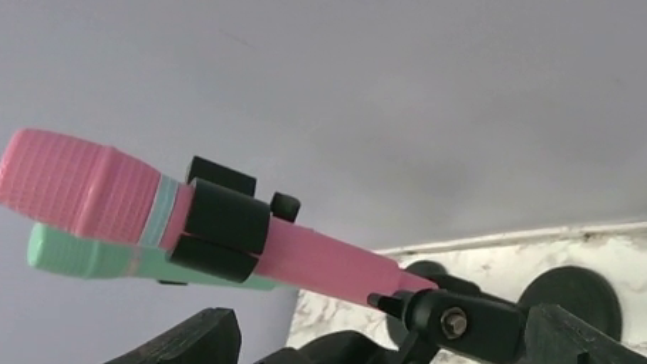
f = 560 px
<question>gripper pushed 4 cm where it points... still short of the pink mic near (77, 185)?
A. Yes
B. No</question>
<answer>A.</answer>
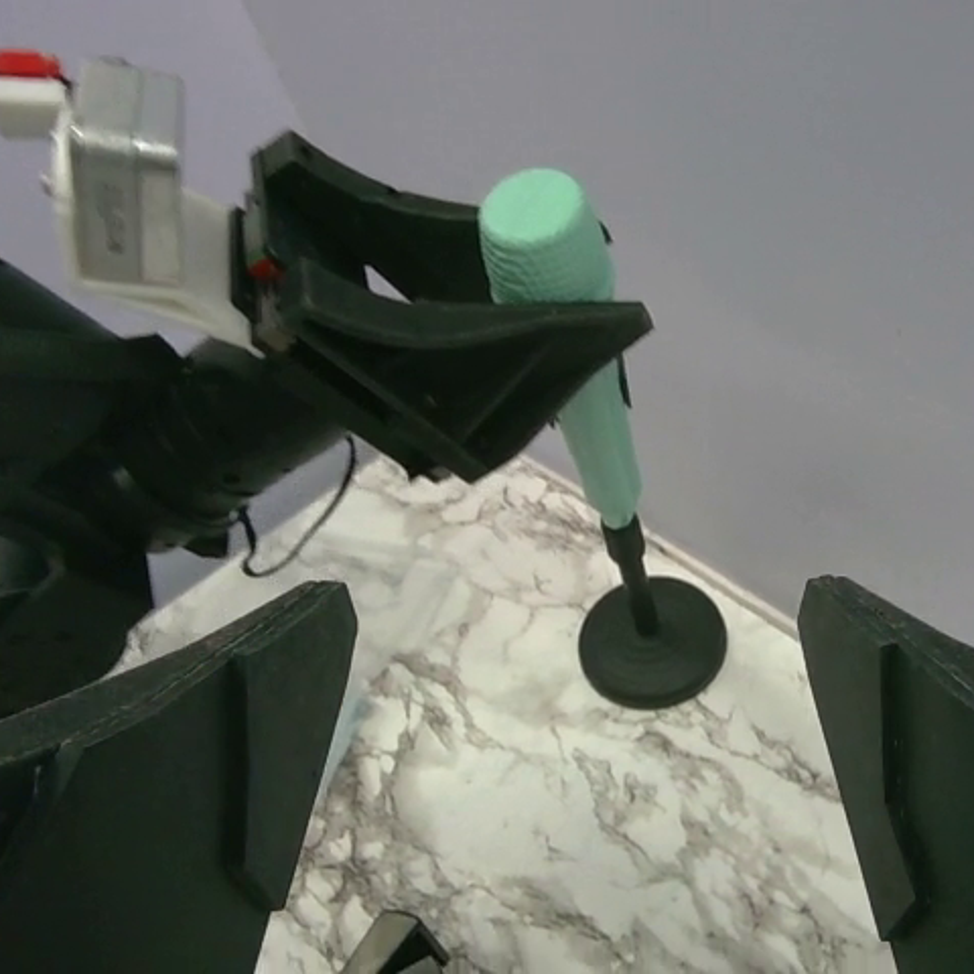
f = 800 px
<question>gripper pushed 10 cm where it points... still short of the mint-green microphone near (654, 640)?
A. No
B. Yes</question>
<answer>B.</answer>
